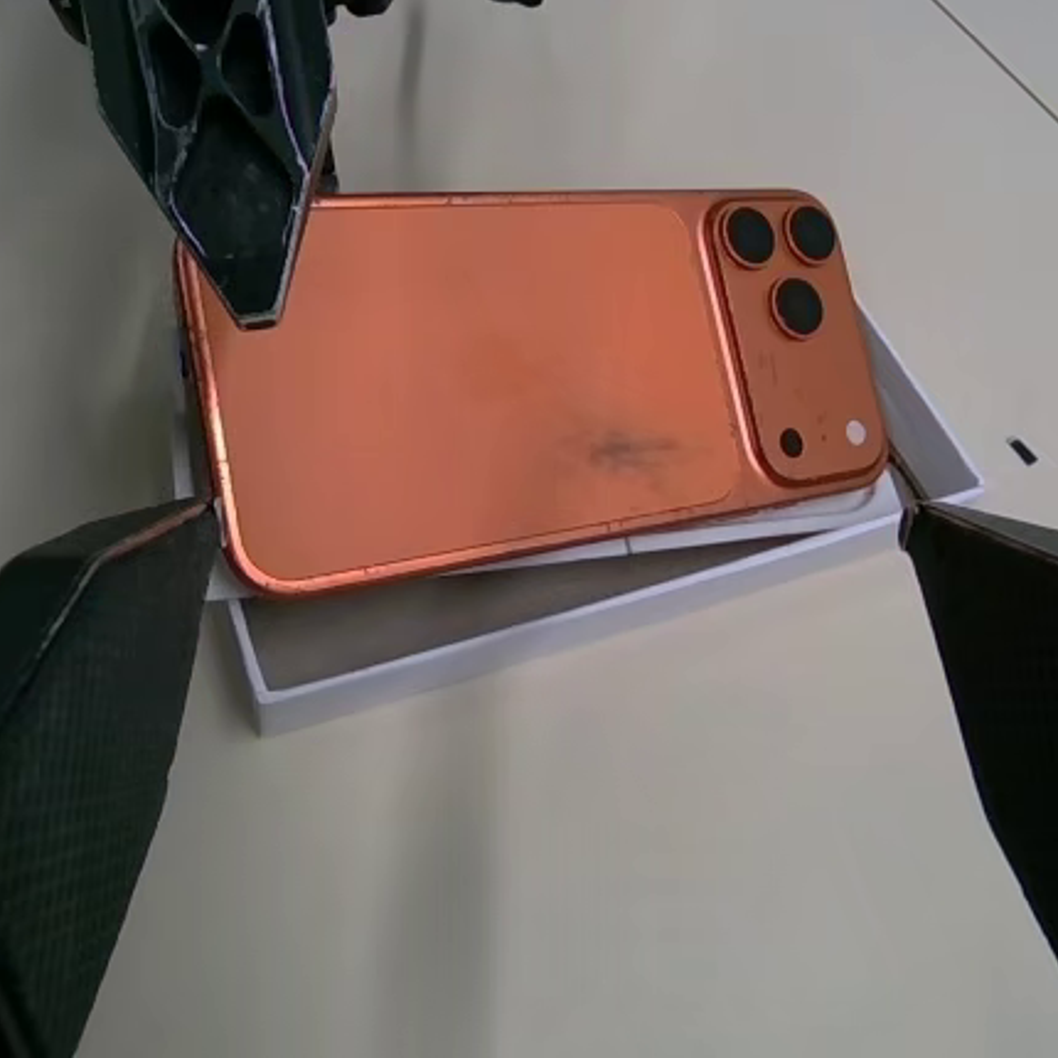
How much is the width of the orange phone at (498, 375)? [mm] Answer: Somewhere near 76 millimeters.
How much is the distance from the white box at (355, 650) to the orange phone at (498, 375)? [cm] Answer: It's about 6.8 centimeters.
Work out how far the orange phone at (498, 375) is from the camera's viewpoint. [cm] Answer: The depth is 20.1 centimeters.
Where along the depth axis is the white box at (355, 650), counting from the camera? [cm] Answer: That's 21.3 centimeters.
